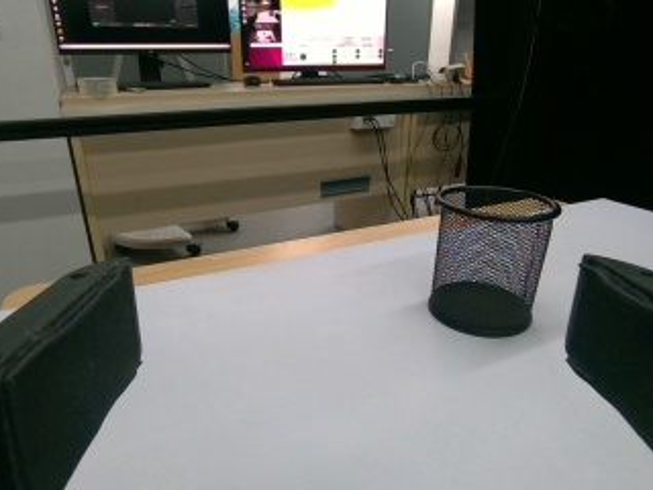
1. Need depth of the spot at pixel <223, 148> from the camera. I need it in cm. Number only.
140.5
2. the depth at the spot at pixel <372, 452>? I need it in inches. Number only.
9.5
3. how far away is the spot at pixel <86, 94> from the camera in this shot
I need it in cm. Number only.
119.5
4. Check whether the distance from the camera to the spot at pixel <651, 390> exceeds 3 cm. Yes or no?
yes
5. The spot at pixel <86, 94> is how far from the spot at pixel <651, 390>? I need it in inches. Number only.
55.3
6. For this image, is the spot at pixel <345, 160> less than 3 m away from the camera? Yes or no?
yes
